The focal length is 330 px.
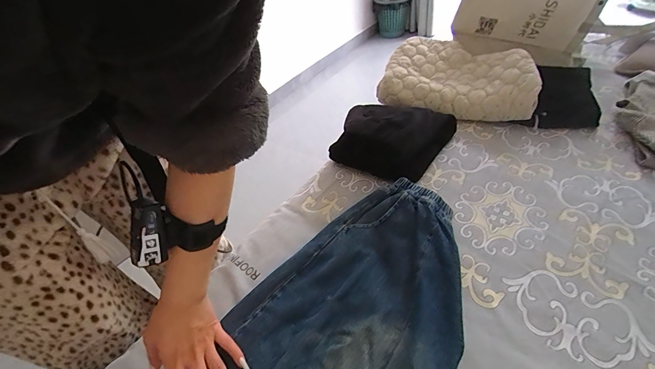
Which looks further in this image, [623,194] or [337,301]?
[623,194]

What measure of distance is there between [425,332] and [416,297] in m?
0.05

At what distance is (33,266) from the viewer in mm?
434

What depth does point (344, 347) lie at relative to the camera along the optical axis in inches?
17.45

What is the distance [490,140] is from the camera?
2.543ft

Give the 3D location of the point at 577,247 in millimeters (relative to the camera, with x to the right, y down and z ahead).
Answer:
(406, 103, 530)

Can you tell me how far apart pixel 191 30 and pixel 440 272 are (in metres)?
0.44

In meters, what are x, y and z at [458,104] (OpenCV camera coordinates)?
(0.318, -0.195, 0.795)

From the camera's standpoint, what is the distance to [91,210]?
0.53 meters

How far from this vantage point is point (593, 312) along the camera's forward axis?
0.46 m

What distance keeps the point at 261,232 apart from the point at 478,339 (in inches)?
15.57

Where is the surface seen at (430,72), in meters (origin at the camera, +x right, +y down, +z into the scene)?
(0.275, -0.296, 0.870)

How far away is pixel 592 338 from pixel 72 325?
0.73 meters

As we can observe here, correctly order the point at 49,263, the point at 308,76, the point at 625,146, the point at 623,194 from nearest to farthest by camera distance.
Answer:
the point at 49,263
the point at 623,194
the point at 625,146
the point at 308,76

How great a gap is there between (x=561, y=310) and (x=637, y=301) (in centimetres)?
11.3

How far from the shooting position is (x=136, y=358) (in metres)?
0.47

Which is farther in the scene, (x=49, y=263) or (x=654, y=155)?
(x=654, y=155)

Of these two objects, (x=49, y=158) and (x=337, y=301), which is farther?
(x=337, y=301)

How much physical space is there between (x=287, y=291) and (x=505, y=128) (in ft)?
2.11

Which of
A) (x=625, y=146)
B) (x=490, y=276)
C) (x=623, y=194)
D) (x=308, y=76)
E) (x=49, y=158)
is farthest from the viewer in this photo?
(x=308, y=76)

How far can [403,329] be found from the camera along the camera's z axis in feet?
1.45

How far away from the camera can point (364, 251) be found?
1.811 ft

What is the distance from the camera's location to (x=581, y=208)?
58.7cm
